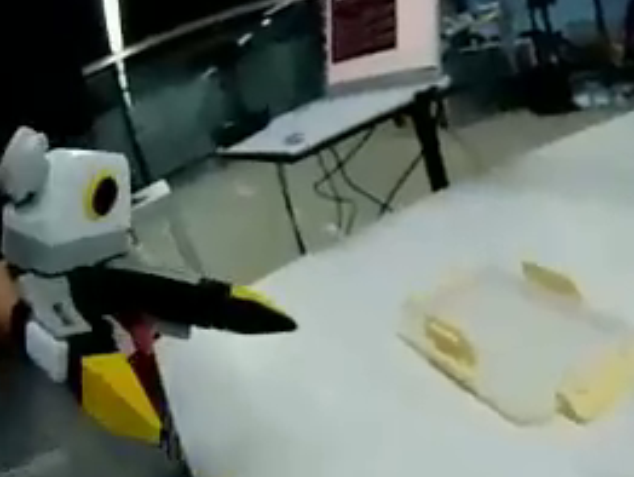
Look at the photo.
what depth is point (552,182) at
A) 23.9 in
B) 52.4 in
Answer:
A) 23.9 in
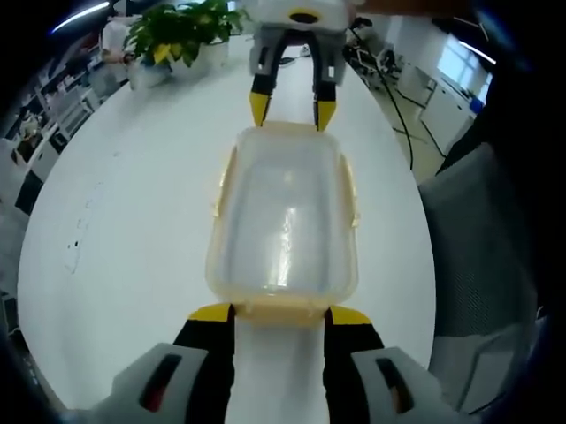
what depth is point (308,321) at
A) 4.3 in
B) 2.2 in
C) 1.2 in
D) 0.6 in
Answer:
A) 4.3 in
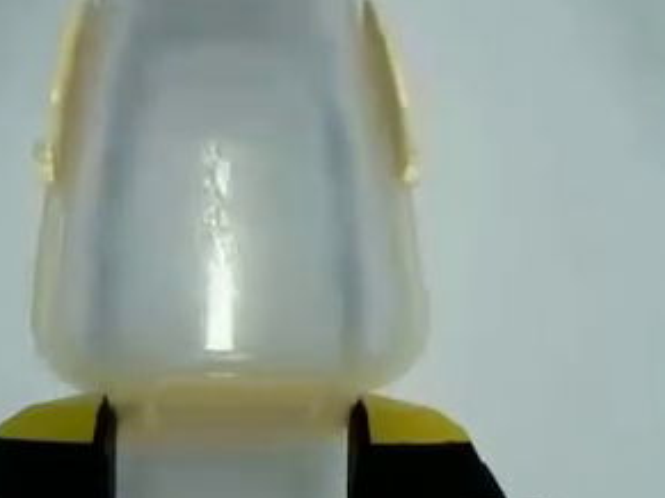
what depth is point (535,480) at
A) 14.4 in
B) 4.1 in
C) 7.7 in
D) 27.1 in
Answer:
C) 7.7 in
